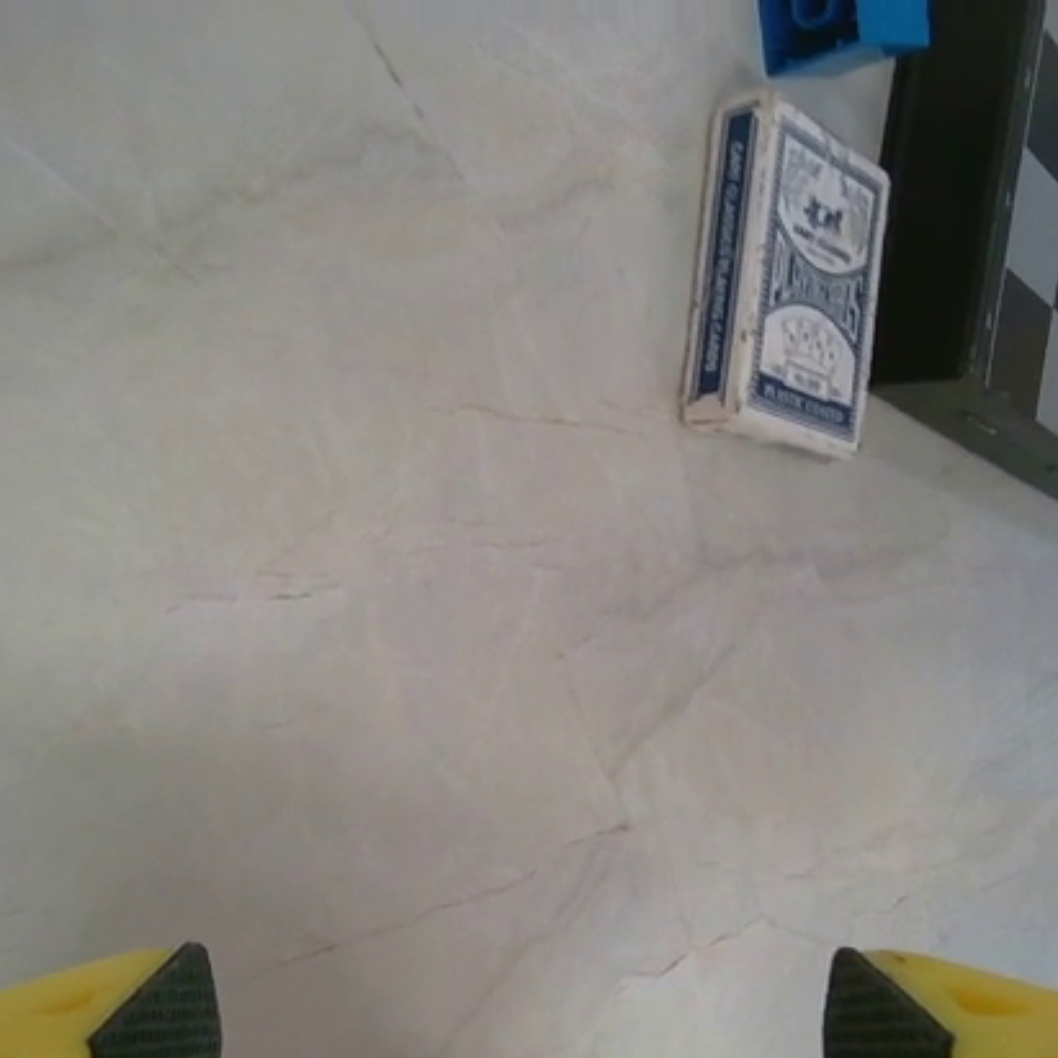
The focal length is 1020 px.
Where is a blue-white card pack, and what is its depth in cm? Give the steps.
Location: (788, 274)
Endpoints: (767, 442), (805, 117)
Size in the image = √((805 − 767)² + (442 − 117)²) = 327 px
True size ≈ 9.1 cm
Depth = focal length × true size ÷ size in the image = 1020 × 9.1 ÷ 327 = 28.4 cm
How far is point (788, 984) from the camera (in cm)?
35.4
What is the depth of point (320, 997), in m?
0.227
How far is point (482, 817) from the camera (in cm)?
25.3
